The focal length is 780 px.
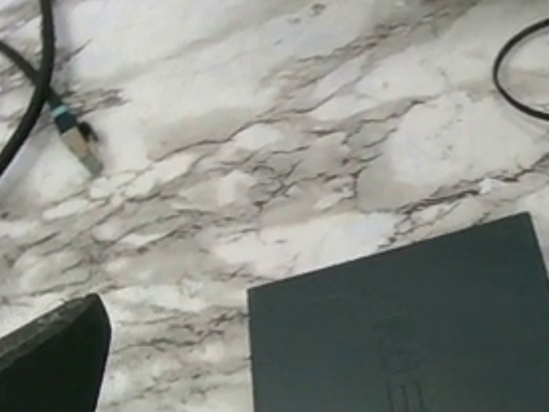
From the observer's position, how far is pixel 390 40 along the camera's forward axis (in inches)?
13.39

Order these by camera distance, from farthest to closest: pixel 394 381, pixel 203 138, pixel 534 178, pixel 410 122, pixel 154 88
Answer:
1. pixel 154 88
2. pixel 203 138
3. pixel 410 122
4. pixel 534 178
5. pixel 394 381

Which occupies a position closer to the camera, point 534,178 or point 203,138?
point 534,178

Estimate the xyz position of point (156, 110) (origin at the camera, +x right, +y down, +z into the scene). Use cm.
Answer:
(-5.5, -4.5, 37.7)

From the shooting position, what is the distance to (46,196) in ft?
1.237

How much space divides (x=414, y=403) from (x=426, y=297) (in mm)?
34

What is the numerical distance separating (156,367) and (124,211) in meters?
0.079

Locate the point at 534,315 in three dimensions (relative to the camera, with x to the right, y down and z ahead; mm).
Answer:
(77, 33, 226)

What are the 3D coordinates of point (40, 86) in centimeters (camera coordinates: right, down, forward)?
(-11.5, -5.9, 40.0)

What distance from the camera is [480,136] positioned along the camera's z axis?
11.64 inches

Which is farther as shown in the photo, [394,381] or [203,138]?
[203,138]

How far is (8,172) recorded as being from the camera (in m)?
0.396

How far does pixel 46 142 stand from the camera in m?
0.397

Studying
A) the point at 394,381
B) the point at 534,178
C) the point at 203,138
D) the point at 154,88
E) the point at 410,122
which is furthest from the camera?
the point at 154,88

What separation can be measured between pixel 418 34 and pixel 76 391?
9.63 inches

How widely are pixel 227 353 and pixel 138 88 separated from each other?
156 mm

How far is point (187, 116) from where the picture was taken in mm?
367

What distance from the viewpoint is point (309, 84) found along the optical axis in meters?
0.346

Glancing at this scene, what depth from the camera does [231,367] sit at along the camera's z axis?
289mm

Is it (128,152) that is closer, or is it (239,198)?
(239,198)

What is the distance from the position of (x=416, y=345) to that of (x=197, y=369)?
9.4 centimetres

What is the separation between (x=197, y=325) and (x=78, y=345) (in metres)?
0.167

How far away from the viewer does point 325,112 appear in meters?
0.334
